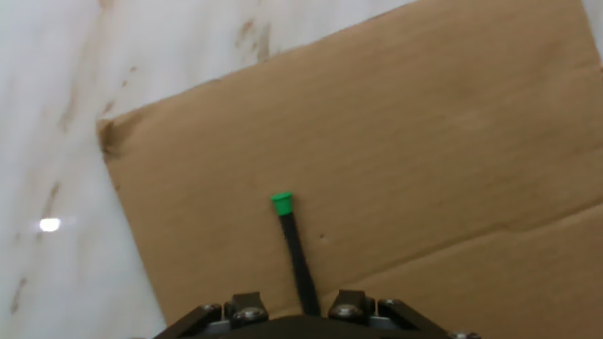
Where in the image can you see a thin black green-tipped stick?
(294, 244)

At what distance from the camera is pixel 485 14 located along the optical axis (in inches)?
11.43

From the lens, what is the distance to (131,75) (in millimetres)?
302

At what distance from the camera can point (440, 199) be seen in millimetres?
292

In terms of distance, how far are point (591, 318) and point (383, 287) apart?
12.2 centimetres

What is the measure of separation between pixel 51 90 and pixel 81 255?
0.101 meters

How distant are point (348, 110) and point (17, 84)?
0.659 feet

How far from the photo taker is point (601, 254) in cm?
29.1

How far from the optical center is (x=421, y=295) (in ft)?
0.962

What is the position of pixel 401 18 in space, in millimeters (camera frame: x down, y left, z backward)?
(-89, -59, -292)

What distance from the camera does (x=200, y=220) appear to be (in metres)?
0.296

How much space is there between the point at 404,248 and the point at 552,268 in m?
0.087

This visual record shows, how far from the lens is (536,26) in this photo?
0.951 feet

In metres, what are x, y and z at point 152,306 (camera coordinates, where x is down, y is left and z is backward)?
(0.082, 0.089, -0.302)

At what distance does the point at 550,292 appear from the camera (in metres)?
0.292
